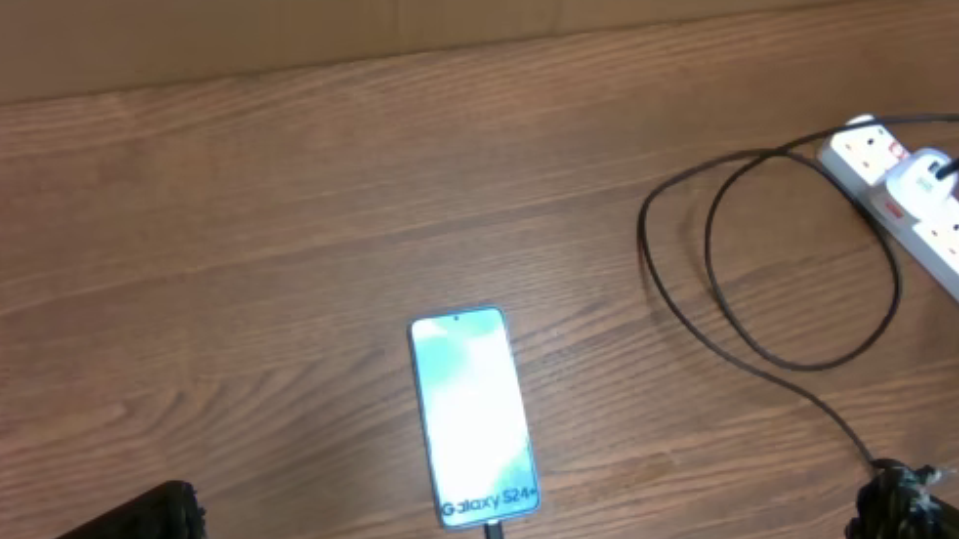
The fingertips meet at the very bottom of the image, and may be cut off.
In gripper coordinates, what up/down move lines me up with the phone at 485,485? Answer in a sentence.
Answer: The up/down offset of the phone at 485,485 from the tool axis, in the end effector's frame, is 262 mm down.
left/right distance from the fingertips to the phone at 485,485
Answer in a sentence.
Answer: I need to move sideways to line up with the phone at 485,485, and the move is 19 mm left.
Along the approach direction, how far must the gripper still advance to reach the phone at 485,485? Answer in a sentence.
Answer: The phone at 485,485 lies ahead of the gripper tips, along the gripper axis, by 287 mm.
